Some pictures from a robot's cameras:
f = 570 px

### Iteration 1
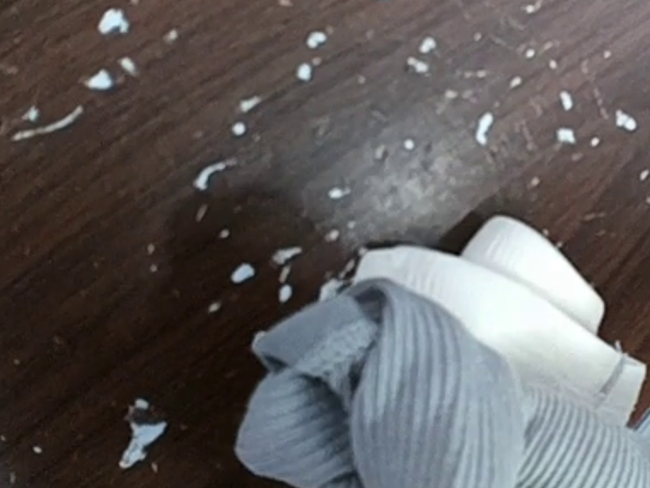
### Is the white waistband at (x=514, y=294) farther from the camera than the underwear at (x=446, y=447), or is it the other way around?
the white waistband


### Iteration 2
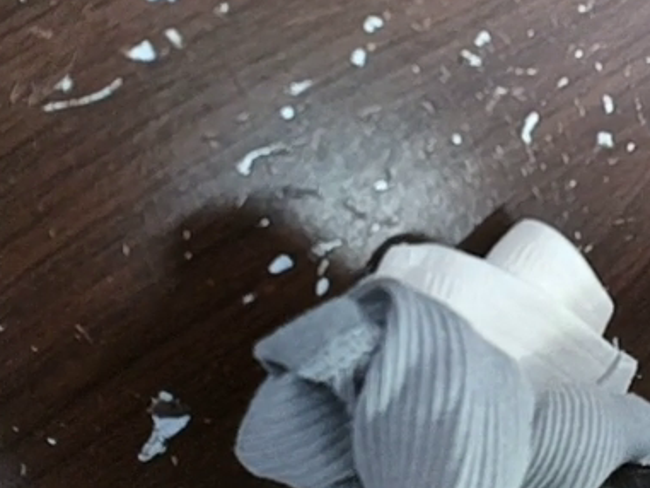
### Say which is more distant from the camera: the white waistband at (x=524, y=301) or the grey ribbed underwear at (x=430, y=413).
the white waistband


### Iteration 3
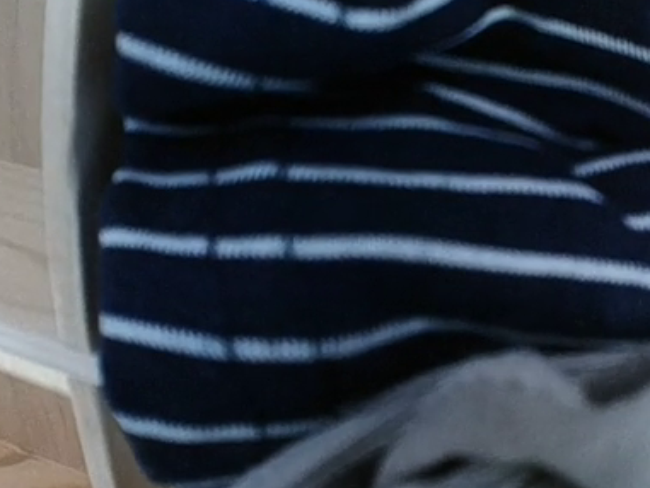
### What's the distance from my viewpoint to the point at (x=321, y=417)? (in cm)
4.1 centimeters

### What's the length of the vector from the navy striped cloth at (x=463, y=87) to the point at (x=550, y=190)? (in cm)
1.3 centimeters


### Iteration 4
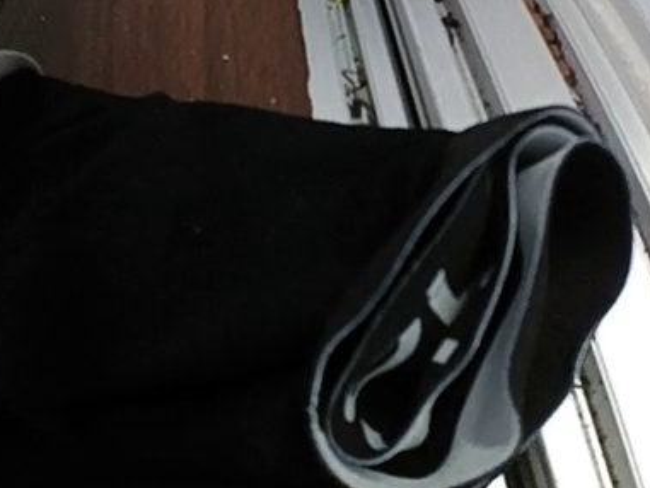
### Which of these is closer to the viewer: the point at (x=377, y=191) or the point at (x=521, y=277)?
the point at (x=521, y=277)


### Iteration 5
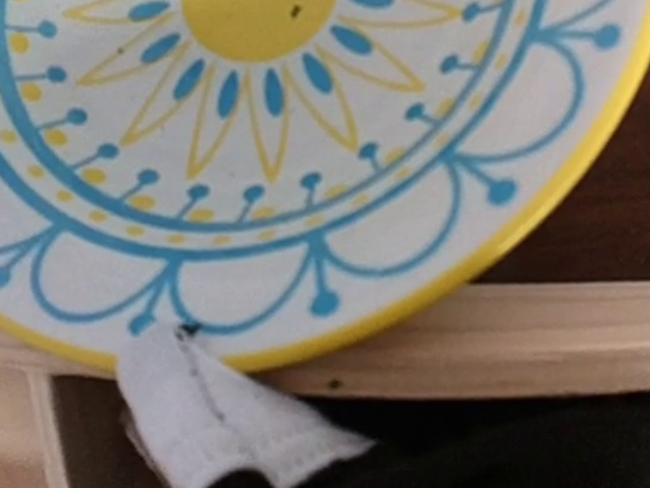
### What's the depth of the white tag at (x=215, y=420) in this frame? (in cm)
5.9 centimeters

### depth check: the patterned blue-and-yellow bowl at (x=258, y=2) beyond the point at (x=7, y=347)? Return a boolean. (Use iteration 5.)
true

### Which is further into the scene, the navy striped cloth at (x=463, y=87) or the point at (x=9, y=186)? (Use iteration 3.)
the point at (x=9, y=186)

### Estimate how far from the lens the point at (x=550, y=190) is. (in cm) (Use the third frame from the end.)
4.2 centimeters

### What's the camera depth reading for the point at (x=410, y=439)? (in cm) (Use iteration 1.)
6.6 centimeters

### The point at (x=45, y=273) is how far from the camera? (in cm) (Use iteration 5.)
7.1 centimeters

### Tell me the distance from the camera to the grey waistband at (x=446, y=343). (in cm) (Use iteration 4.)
9.3 centimeters

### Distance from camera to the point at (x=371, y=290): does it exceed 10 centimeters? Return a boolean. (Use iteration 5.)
false

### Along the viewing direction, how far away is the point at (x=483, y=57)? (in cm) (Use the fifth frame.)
7.8 centimeters

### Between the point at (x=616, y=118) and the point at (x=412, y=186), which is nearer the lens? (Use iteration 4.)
the point at (x=412, y=186)

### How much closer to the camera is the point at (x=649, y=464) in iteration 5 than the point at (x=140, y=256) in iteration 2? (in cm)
3.0 centimeters

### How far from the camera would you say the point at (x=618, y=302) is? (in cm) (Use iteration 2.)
13.4 centimeters

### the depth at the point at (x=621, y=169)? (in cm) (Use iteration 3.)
4.4 centimeters

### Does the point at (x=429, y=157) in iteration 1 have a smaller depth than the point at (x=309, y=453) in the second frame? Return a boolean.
false

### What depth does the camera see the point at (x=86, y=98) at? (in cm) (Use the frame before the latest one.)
15.1 centimeters

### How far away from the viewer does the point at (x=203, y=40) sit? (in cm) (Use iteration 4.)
16.9 centimeters

